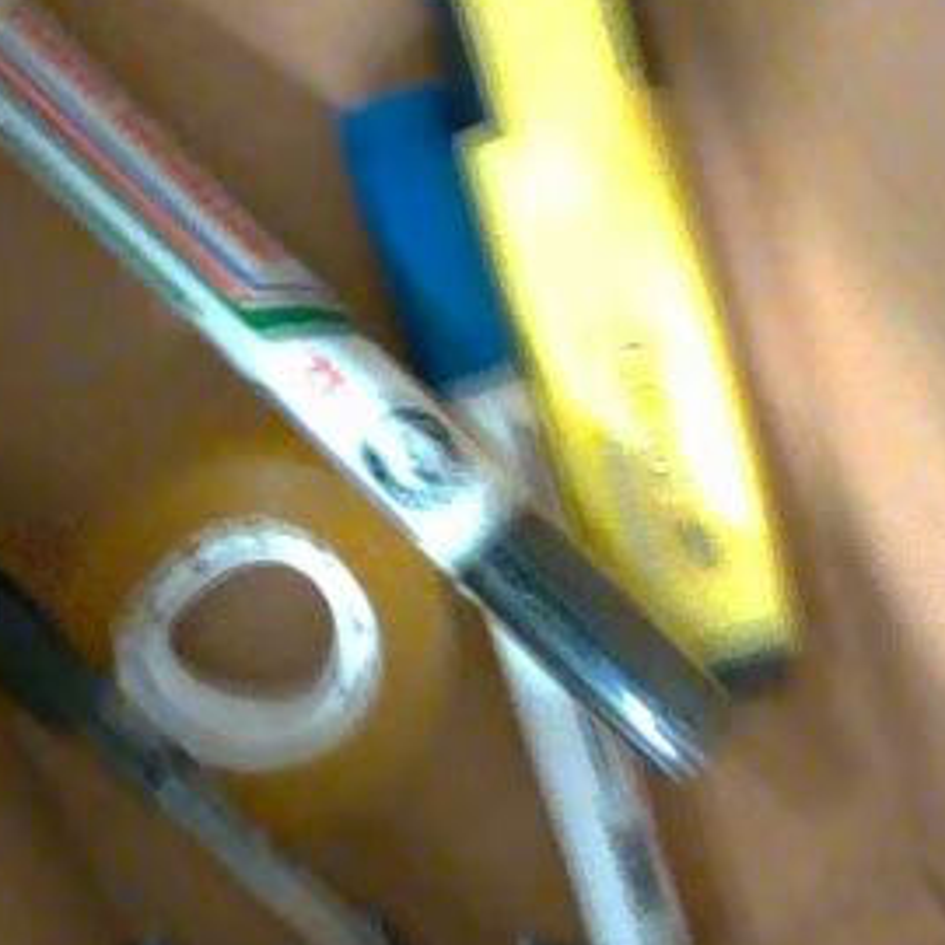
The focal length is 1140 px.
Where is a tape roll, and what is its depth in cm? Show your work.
Location: (309, 740)
Opposite edges: (141, 500), (413, 757)
Size in pixels = sqrt((413 - 141)**2 + (757 - 500)**2) = 374 px
Actual size ~ 5.8 cm
Distance = focal length * actual size / size in pixels = 1140 * 5.8 / 374 = 17.7 cm
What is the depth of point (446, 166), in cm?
14.8
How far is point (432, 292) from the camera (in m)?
0.152
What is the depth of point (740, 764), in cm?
18.2
